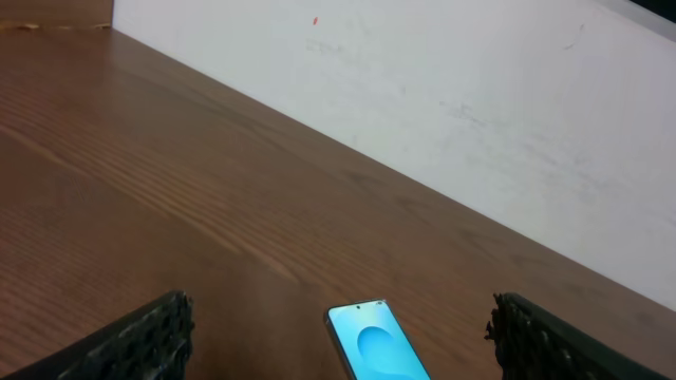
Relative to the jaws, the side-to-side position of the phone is 2.7cm to the right.
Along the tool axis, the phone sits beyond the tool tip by 13.4cm.
